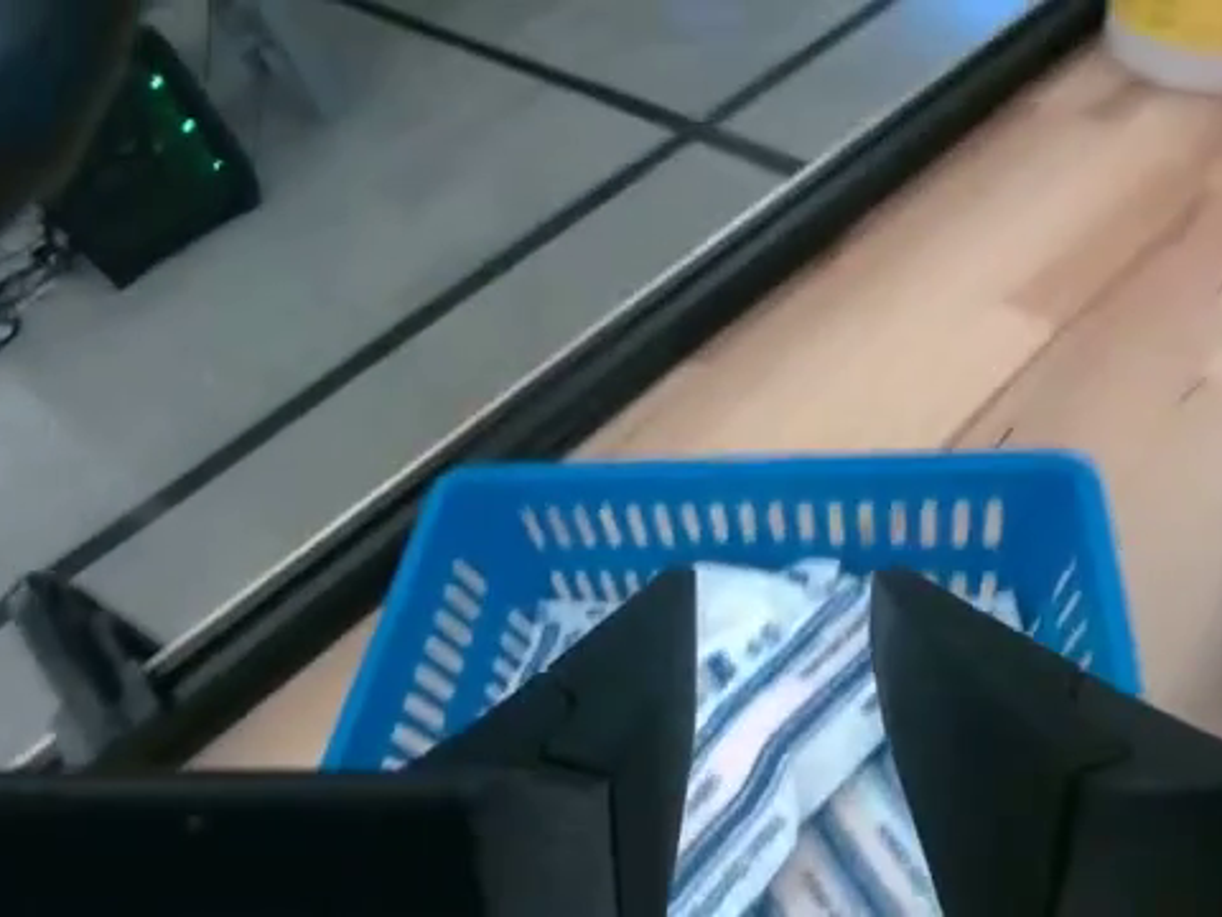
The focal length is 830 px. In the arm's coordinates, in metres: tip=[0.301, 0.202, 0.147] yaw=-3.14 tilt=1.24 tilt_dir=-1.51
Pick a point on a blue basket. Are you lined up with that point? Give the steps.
Blue basket: at (759, 520)
Spot straight below the gripper: (833, 848)
Gap right in the image: about -0.007 m
Gap up in the image: about 0.063 m
Image right, in the arm's axes = (cos(yaw), sin(yaw)) = (cos(-3.14), sin(-3.14)) = (-1.000, -0.002)
Image up, in the arm's axes = (-sin(yaw), cos(yaw)) = (0.002, -1.000)
Move = gap right * image right + gap up * image up = -0.007 * (-1.000, -0.002) + 0.063 * (0.002, -1.000) = (0.007, -0.063) m
Goal = tip + move = (0.301, 0.202) + (0.007, -0.063) = (0.308, 0.139) m
Distance to move = sqrt(0.007^2 + (-0.063)^2) = 0.063 m
Lined up (within 0.02 m)? 0.063 >= 0.02, so no
